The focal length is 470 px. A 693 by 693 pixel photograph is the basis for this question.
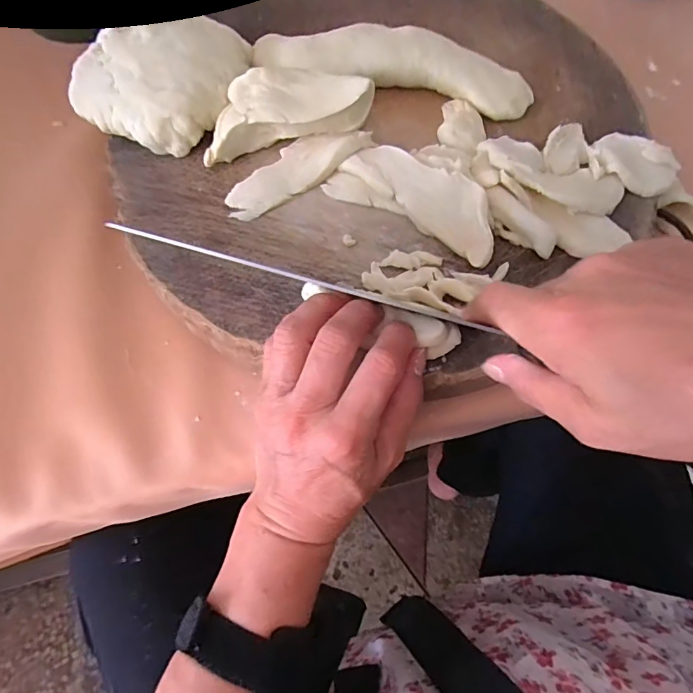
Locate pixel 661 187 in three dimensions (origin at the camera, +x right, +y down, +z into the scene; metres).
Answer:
(0.201, -0.102, 0.298)

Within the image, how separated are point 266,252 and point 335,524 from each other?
6.15 inches

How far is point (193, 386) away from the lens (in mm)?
284

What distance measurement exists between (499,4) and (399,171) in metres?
0.195

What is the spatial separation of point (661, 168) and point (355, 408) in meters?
0.256

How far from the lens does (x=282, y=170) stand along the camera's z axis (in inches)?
11.46

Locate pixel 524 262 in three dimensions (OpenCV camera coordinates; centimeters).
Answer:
(10.6, -5.0, 27.7)

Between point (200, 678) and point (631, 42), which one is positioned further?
point (631, 42)

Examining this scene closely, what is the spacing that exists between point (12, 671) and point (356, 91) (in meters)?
1.083

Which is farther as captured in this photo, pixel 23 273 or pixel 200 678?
pixel 23 273

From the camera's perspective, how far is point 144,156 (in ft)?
0.988

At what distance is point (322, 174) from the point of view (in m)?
0.290

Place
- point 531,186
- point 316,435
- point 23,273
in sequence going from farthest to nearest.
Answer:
point 23,273, point 531,186, point 316,435

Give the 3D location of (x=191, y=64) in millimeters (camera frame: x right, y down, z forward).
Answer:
(-95, -172, 285)

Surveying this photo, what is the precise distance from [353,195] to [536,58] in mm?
184

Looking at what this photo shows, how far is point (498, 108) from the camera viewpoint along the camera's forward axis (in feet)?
1.026

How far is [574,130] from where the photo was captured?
0.304m

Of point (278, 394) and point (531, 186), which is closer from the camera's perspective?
point (278, 394)

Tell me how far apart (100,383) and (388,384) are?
7.15 inches

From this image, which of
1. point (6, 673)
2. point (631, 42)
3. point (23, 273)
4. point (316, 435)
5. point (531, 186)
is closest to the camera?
point (316, 435)

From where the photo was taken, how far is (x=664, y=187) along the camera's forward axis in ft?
0.979

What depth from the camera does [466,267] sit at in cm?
27.5

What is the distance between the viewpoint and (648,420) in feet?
0.494
